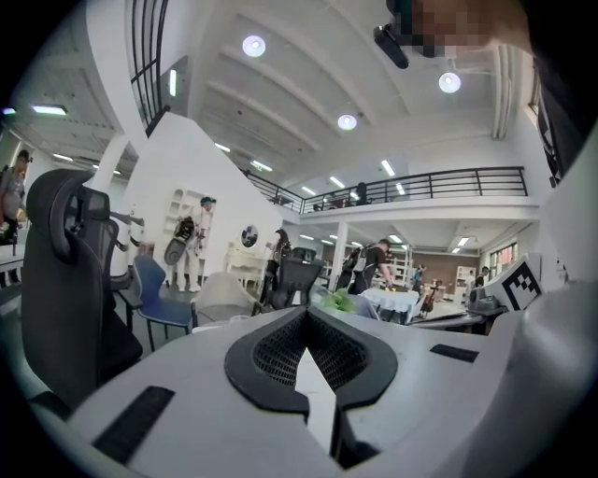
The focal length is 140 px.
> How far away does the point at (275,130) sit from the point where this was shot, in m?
Estimated at 5.008 metres.
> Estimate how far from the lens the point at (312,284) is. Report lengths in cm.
Approximately 164.7 centimetres.
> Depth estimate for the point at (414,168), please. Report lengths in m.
Estimated at 3.256 metres.
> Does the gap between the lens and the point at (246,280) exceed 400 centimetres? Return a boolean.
False
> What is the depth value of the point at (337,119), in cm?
Roughly 424.4 centimetres.
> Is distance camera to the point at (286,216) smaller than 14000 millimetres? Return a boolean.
True
